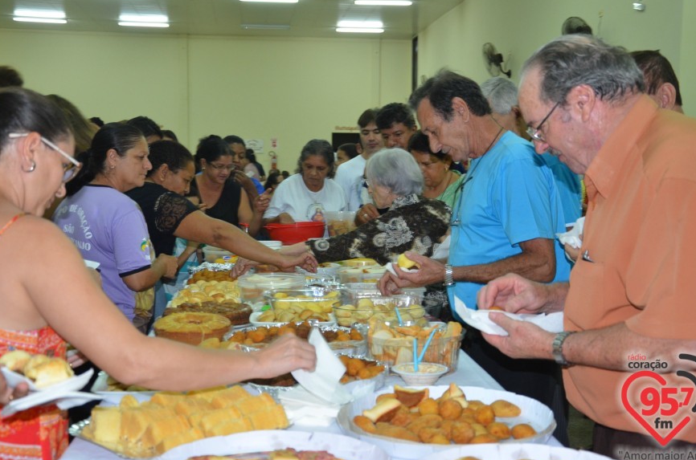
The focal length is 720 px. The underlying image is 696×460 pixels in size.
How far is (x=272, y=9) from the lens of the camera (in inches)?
427

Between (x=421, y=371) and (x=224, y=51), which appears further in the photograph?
(x=224, y=51)

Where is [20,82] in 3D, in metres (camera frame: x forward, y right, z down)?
(2.60, -1.18, -0.53)

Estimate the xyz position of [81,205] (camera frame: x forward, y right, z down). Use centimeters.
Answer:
(290, -107, -10)

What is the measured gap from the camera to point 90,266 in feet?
6.52

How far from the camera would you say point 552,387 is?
2.69 meters

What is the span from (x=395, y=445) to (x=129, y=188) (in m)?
2.22

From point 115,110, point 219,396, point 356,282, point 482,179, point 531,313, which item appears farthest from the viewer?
point 115,110

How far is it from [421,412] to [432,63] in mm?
10858

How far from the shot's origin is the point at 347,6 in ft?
35.0

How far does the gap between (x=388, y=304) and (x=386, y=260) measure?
0.84 m

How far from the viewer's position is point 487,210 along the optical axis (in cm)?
266

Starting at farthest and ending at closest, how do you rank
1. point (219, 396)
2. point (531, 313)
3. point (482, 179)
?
point (482, 179), point (531, 313), point (219, 396)

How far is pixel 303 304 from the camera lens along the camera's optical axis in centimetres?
278

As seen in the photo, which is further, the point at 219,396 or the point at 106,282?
the point at 106,282

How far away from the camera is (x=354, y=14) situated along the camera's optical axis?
11201 millimetres

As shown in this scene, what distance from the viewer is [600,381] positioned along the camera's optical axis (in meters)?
1.57

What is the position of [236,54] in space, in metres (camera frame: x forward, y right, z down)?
(13.25, -2.04, -3.23)

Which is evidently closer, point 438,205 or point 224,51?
point 438,205

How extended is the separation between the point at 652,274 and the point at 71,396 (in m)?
1.06

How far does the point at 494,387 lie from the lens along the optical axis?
206cm

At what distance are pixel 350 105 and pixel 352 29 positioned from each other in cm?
156

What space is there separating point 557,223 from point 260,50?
1138 cm
